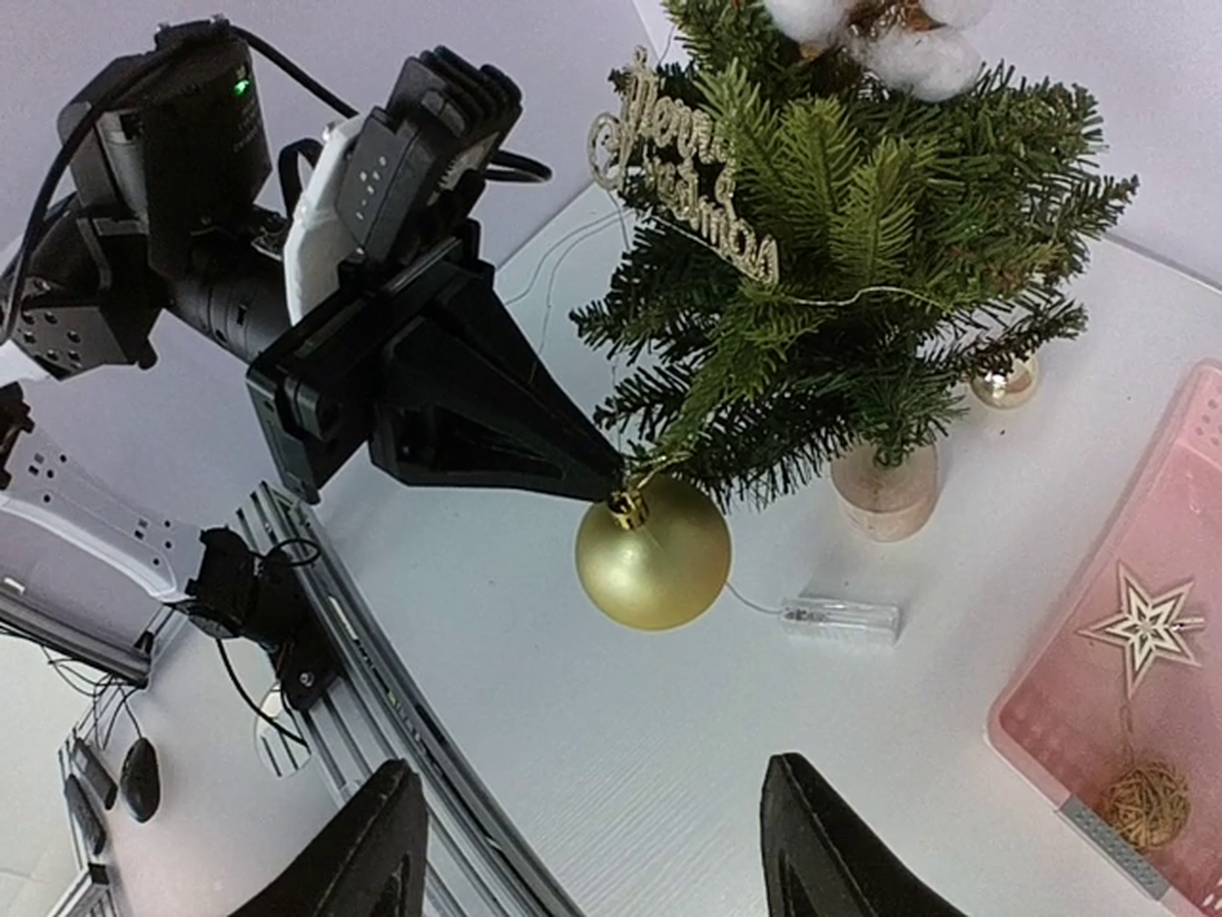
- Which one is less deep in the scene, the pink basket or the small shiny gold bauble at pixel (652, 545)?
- the small shiny gold bauble
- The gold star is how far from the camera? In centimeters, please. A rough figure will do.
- 31 cm
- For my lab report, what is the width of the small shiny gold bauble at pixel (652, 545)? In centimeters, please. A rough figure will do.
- 5 cm
